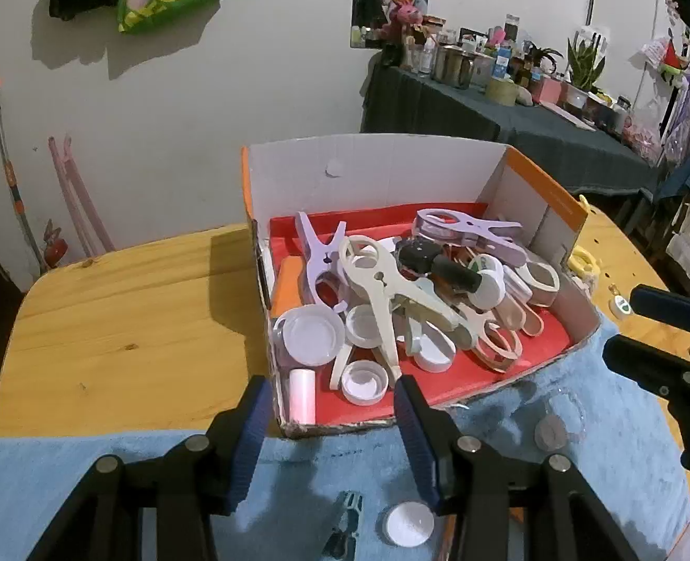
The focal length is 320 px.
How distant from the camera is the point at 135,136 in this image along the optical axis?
2.856ft

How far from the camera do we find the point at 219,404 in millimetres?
210

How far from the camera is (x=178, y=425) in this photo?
0.19m

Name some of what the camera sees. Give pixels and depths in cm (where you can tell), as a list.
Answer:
- orange-and-white cardboard box (383, 168): 29.6 cm
- fluffy blue mat (70, 459)
- round white plastic cap (408, 523): 14.9 cm

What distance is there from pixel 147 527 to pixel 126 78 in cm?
117.0

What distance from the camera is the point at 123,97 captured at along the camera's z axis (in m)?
0.75

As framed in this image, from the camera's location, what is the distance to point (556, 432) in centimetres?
18.9

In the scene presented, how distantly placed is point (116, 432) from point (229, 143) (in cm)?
110.0

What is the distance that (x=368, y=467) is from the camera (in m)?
0.18

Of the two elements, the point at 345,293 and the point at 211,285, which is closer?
the point at 345,293

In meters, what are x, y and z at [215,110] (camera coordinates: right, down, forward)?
(-0.441, -0.598, 0.939)

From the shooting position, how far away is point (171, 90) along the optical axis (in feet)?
2.69

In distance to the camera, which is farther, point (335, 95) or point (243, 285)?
point (335, 95)

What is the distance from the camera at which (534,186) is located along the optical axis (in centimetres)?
27.7

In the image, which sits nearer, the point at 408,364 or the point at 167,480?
the point at 167,480

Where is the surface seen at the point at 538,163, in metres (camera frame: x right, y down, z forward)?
(0.481, -0.295, 0.653)

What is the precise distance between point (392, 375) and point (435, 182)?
212mm

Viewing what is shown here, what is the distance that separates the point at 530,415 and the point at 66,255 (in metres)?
1.61
